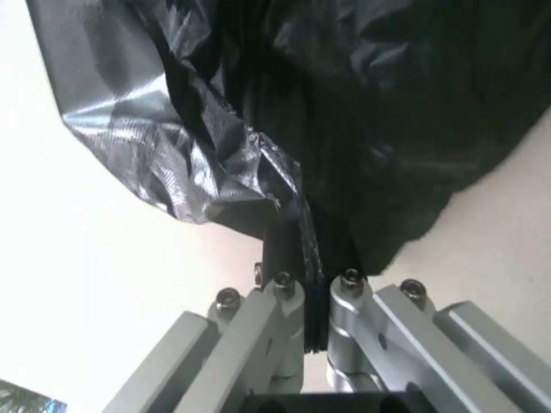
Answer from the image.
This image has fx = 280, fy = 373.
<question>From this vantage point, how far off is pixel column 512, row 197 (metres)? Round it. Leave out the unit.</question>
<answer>0.29</answer>
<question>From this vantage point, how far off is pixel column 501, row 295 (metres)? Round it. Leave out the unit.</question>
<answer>0.37</answer>
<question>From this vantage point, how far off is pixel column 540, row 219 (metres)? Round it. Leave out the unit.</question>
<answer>0.29</answer>
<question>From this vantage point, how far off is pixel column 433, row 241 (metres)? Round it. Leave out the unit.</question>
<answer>0.34</answer>
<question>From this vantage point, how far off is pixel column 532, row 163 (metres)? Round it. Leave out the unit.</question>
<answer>0.26</answer>
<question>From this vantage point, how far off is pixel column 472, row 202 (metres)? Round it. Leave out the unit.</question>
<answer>0.30</answer>
